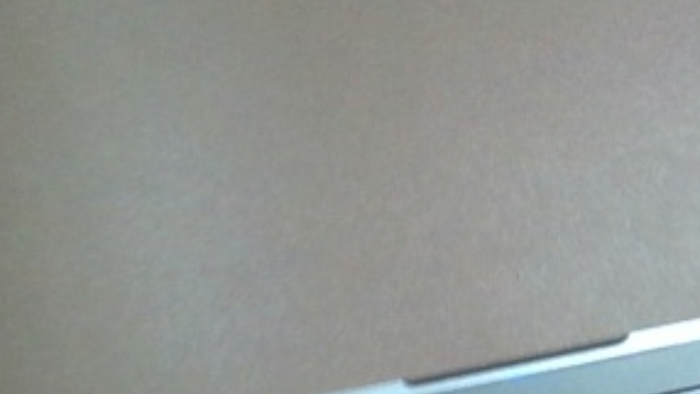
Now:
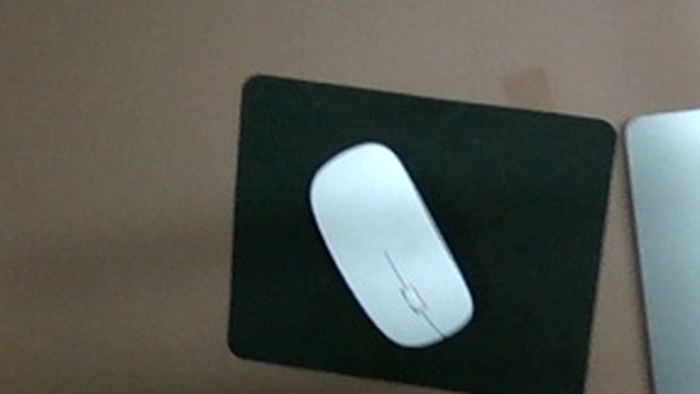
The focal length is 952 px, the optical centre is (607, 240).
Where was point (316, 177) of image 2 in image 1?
out of view
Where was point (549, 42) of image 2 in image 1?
out of view
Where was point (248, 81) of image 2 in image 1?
out of view
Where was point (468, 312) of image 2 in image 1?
out of view
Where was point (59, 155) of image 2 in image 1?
out of view
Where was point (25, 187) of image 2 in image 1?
out of view
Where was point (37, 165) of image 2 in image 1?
out of view
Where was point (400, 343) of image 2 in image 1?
out of view
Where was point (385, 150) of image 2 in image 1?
out of view
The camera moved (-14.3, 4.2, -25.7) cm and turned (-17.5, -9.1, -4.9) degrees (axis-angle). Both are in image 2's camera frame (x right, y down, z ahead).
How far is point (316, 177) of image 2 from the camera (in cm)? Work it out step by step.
In image 1: out of view, so can't triangulate
Estimated depth ≈ 51.6 cm
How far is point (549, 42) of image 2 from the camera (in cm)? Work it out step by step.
In image 1: out of view, so can't triangulate
Estimated depth ≈ 49.5 cm
